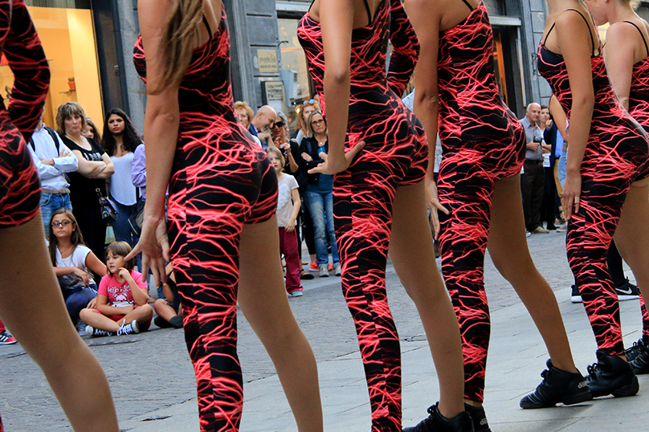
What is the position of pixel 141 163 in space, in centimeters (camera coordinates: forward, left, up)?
(2153, 175, 50)

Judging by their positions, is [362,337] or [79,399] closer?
[79,399]

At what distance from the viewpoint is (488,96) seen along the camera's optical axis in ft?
28.8

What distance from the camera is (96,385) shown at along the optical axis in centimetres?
639

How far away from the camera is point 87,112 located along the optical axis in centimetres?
3048

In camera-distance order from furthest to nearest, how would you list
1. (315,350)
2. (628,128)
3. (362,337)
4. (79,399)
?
(315,350), (628,128), (362,337), (79,399)

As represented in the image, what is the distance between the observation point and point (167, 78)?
637cm

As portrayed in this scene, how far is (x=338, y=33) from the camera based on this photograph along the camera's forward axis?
23.9 feet

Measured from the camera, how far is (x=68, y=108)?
23.1 metres

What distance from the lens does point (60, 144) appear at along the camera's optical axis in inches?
860

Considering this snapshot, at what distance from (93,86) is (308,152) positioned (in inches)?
209

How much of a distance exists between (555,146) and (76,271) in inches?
522

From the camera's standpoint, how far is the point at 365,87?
7.68 m

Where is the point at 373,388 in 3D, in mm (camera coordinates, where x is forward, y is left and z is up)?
(7465, -161, -571)

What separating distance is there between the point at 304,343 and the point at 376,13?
3.97 feet

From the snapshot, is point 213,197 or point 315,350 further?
point 315,350

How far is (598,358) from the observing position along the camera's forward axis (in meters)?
9.65

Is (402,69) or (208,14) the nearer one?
(208,14)

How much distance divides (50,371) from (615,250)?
1129 cm

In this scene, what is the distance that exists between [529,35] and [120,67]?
21958 mm

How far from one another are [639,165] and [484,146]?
1453 mm

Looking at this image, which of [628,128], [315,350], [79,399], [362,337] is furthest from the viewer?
[315,350]

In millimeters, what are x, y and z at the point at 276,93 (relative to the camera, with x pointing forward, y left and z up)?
(35277, 750, 1923)
